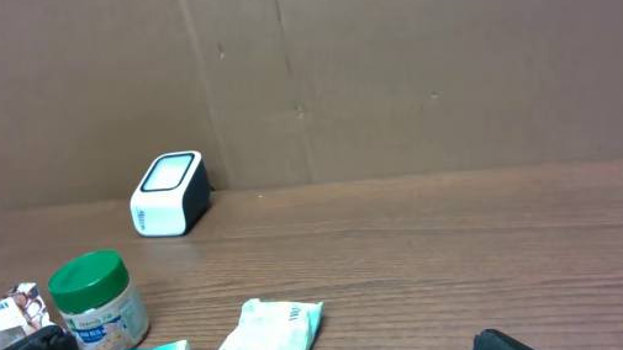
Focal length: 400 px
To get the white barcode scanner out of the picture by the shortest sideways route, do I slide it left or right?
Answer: left
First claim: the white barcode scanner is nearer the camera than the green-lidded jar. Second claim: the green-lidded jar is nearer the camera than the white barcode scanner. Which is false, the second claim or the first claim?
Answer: the first claim
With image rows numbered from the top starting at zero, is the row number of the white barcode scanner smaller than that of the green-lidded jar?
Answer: yes
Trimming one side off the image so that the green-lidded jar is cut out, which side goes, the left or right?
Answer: left
